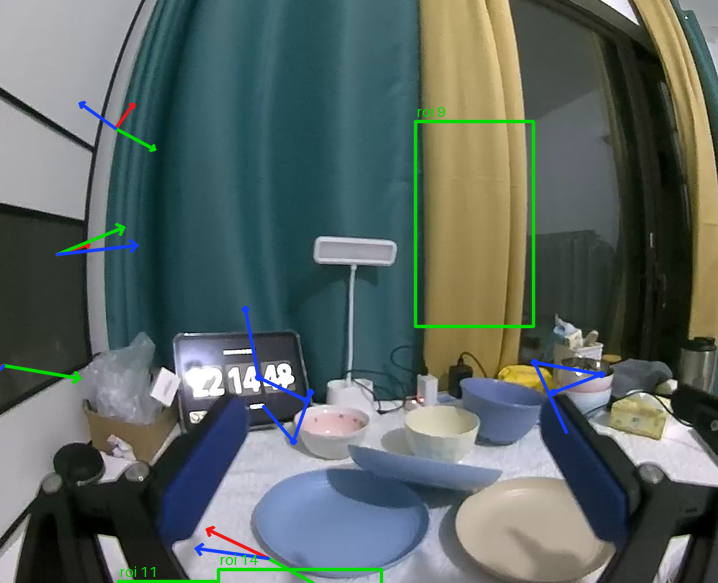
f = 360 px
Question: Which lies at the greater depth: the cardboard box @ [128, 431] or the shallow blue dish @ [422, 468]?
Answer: It would be the cardboard box.

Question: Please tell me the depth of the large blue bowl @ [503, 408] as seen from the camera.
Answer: Looks like 0.487 metres.

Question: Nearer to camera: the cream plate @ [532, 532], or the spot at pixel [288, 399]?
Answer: It looks like the cream plate @ [532, 532] is nearer.

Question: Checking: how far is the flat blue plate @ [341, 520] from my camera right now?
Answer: The depth is 0.348 metres.

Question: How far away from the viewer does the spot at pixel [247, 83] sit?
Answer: It's 0.626 metres away.

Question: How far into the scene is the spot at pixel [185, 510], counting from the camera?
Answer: I'd estimate 0.070 metres.

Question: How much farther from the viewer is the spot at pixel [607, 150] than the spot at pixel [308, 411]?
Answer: 0.594 metres.

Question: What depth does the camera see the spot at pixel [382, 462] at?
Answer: The depth is 0.346 metres.

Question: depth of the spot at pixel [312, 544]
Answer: About 0.304 metres from the camera.

